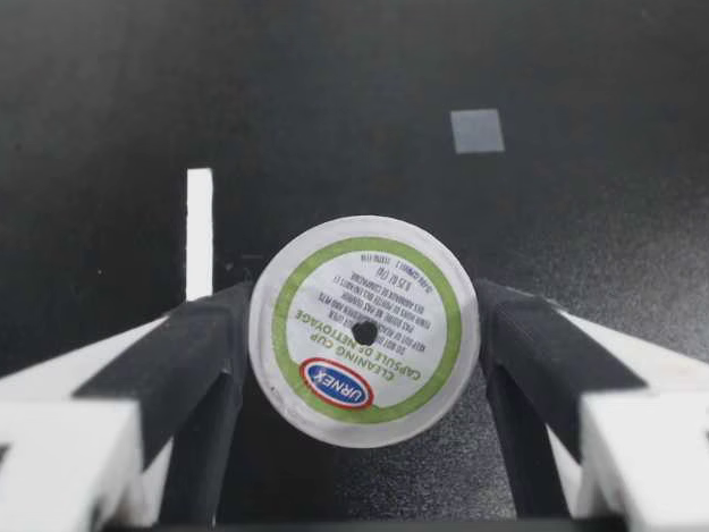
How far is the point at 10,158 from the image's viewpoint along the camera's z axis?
273 millimetres

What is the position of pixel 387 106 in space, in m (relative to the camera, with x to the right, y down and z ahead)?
(0.013, -0.063, 0.285)

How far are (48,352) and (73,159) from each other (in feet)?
0.244

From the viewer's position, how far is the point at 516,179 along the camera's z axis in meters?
0.274

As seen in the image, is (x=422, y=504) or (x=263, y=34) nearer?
(x=422, y=504)

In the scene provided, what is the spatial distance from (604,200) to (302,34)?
0.451 ft

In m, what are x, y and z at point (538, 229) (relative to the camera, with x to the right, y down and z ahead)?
(0.068, -0.013, 0.267)

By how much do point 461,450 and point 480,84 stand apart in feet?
0.475

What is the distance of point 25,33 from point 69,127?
0.050 m

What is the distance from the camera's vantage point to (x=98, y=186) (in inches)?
10.61

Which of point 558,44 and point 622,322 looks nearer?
point 622,322

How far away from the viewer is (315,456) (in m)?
0.235

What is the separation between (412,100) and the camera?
28.6 cm

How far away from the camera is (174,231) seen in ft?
0.864

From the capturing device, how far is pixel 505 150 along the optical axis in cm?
27.9

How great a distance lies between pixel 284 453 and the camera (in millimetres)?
235

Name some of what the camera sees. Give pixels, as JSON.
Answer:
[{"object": "capsule", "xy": [363, 329]}]
